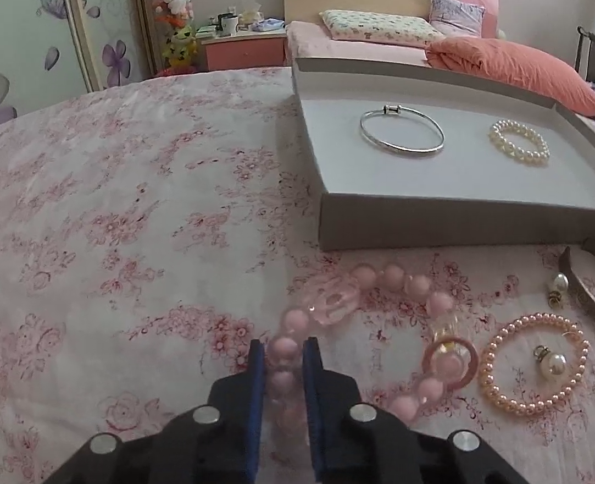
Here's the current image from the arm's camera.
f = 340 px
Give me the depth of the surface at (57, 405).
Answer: Roughly 10.3 centimetres
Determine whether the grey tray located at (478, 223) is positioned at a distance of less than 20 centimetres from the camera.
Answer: Yep
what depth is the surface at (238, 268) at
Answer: Roughly 15.7 centimetres
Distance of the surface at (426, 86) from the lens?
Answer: Roughly 29.6 centimetres
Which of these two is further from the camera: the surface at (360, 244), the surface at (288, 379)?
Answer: The surface at (360, 244)
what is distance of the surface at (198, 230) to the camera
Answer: Roughly 17.4 centimetres
